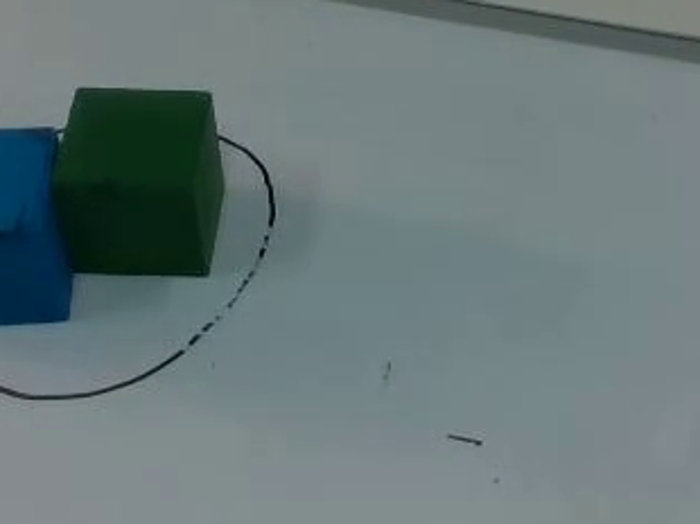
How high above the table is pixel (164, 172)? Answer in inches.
2.2
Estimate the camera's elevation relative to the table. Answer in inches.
14.8
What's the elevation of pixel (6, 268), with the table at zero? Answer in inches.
1.4
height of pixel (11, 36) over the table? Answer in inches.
0.0
